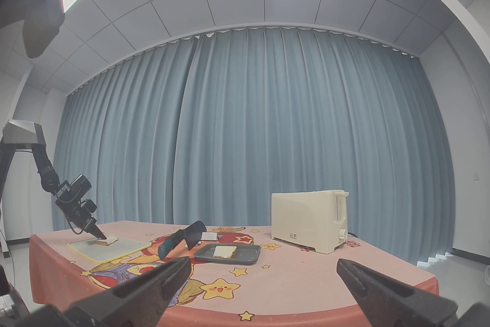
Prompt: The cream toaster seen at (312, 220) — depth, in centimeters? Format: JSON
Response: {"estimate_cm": 39.5}

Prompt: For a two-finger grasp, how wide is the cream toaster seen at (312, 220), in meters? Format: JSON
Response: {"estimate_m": 0.148}

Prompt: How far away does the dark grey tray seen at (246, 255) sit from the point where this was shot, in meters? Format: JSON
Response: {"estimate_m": 0.367}

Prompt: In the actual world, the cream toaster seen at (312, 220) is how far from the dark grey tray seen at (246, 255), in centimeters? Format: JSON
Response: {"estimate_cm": 19.0}

